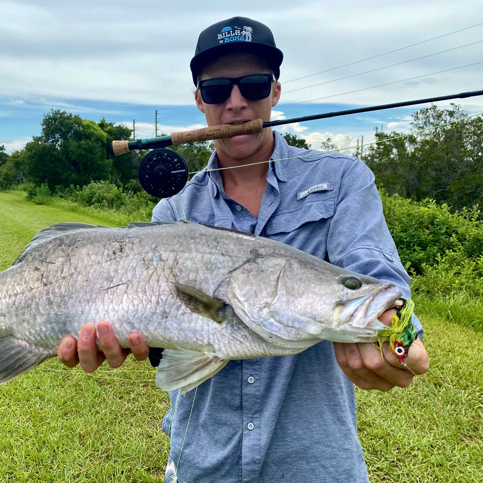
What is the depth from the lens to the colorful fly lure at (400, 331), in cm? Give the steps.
Opposite edges: (404, 298), (380, 349)
Physical span parallel to the image plane ≈ 20.6 cm
Apparent span = √((404 − 380)² + (349 − 298)²) = 56 px
Focal length ≈ 380 px
Distance from the camera = focal length × physical span ÷ apparent span = 380 × 20.6 ÷ 56 = 139.8 cm
